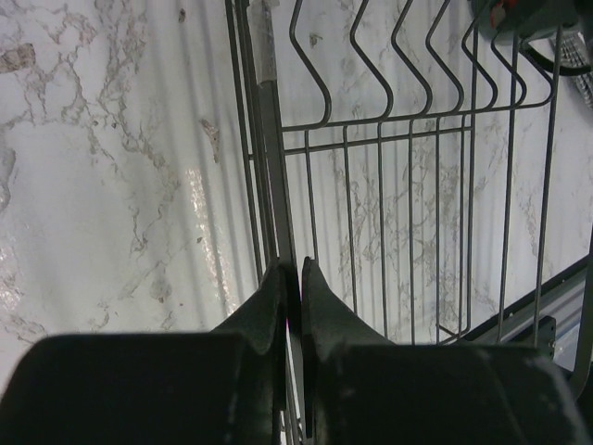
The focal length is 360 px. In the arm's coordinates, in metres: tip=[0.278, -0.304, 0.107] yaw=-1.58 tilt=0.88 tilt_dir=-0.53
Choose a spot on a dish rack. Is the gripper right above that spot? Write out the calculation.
Dish rack: pixel (385, 132)
Going straight down, the gripper lands at: (221, 234)
Gap right in the image: about 0.133 m
Gap up in the image: about 0.069 m
Image right, in the arm's axes = (cos(yaw), sin(yaw)) = (cos(-1.58), sin(-1.58)) = (-0.009, -1.000)
Image up, in the arm's axes = (-sin(yaw), cos(yaw)) = (1.000, -0.009)
Move = gap right * image right + gap up * image up = 0.133 * (-0.009, -1.000) + 0.069 * (1.000, -0.009) = (0.068, -0.134) m
Goal = tip + move = (0.278, -0.304) + (0.068, -0.134) = (0.346, -0.438) m
Length of the move = sqrt(0.068^2 + (-0.134)^2) = 0.150 m
Lined up (within 0.02 m)? 0.150 >= 0.02, so no
